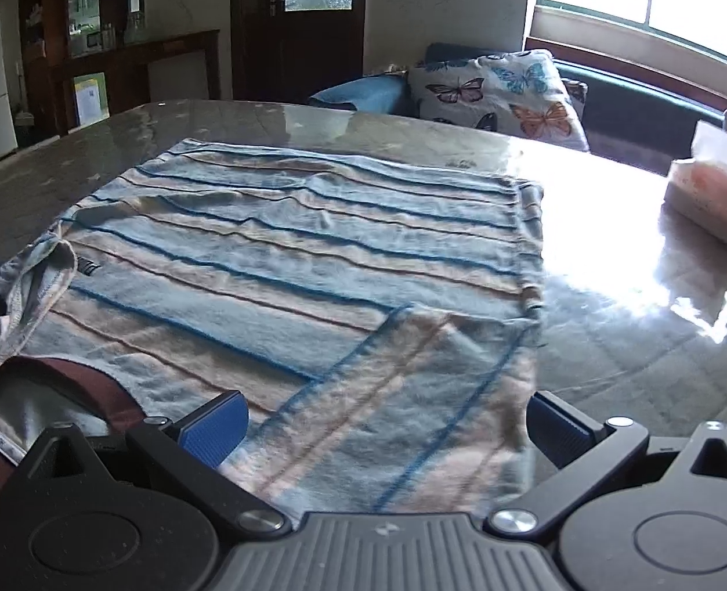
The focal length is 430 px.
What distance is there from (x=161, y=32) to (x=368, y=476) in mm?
3043

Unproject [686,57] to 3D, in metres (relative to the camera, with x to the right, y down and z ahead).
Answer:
(1.766, -1.327, 1.620)

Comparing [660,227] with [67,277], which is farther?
[660,227]

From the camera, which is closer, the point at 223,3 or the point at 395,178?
the point at 395,178

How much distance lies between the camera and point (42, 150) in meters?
0.555

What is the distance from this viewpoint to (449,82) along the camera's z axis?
1436 mm

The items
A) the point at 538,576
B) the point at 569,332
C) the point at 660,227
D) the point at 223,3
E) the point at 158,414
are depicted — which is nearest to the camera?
the point at 538,576

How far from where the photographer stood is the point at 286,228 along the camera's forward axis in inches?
12.48

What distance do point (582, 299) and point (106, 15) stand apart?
12.377ft

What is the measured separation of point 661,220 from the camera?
14.41 inches

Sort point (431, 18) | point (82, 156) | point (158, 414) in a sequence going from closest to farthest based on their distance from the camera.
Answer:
point (158, 414) < point (82, 156) < point (431, 18)

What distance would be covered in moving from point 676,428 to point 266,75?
270.9 centimetres

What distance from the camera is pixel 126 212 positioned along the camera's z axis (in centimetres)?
33.1

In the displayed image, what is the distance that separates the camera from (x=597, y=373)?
205mm

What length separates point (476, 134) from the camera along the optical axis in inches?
21.51

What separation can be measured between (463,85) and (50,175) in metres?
1.377

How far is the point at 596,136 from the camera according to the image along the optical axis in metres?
1.525

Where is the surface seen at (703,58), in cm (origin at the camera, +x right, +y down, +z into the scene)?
(187.1, -132.7, 156.8)

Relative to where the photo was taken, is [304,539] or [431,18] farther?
[431,18]

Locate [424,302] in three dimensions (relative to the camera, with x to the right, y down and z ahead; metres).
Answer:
(0.034, 0.004, 0.243)

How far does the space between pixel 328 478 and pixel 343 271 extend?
14.6 cm

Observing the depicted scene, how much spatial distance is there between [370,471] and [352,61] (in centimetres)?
227.5

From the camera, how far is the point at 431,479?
0.151 metres
